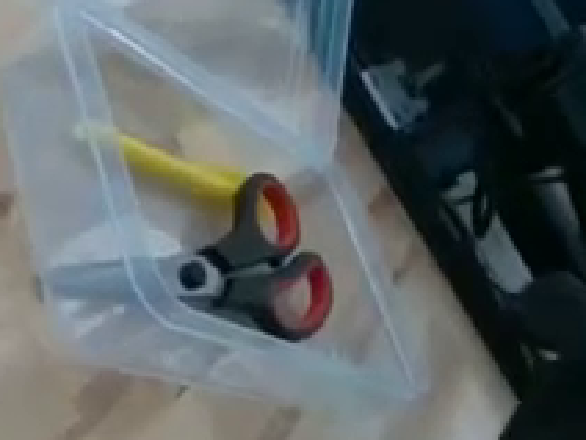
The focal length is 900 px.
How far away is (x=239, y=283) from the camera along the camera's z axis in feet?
1.22

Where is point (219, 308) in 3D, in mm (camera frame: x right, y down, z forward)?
(-30, 35, 359)

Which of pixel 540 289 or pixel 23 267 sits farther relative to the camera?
pixel 540 289

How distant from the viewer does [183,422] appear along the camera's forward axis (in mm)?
301

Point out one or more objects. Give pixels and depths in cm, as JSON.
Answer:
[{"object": "yellow stick", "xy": [161, 164], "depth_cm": 36.6}, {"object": "red-handled scissors", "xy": [263, 280], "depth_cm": 38.5}]

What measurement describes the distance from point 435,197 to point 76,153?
19.91 inches

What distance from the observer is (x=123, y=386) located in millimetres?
280

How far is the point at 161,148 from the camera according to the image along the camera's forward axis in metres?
0.40

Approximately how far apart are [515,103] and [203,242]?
38.5 cm

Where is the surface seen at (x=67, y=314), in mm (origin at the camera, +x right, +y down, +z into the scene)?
(-69, 28, 267)

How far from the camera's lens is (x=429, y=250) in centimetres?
74.6

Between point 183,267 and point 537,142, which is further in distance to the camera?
point 537,142

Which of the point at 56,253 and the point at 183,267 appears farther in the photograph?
the point at 183,267

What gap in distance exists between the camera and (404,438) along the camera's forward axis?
483 millimetres

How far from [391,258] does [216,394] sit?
0.32 meters

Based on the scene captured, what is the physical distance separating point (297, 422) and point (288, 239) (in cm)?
8.6

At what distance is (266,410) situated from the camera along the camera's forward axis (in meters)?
0.36

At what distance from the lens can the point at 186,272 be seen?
345 millimetres
